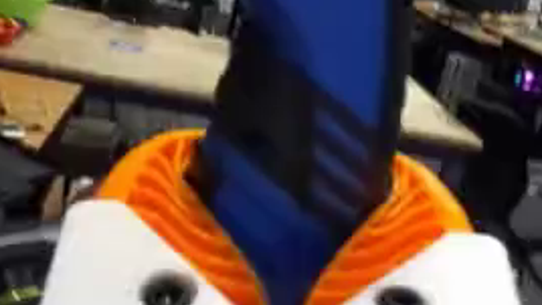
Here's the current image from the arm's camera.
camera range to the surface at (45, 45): 231 cm
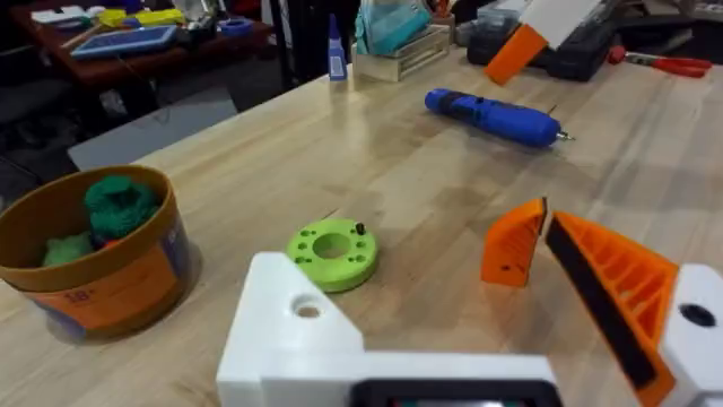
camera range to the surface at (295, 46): 257 cm
